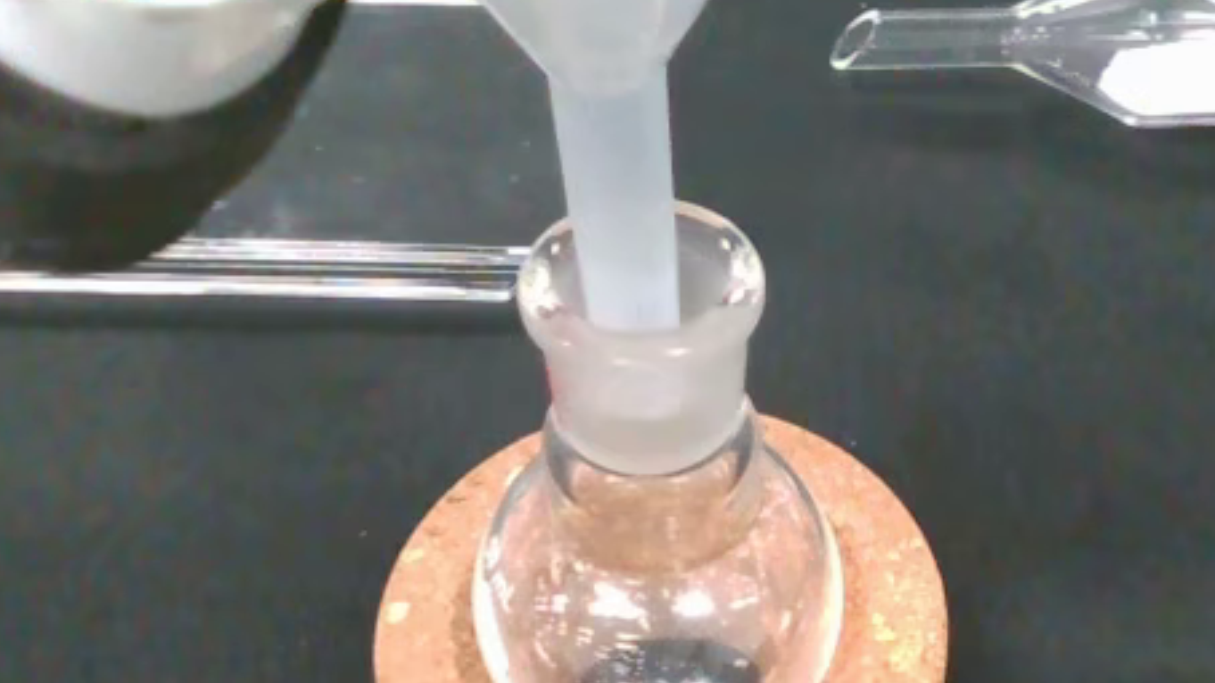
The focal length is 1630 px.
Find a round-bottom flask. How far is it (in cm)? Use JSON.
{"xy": [659, 569], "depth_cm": 20.0}
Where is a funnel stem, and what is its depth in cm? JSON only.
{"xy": [611, 135], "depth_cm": 15.1}
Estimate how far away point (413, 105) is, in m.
0.335
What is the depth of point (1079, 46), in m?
0.326
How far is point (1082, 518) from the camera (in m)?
0.268
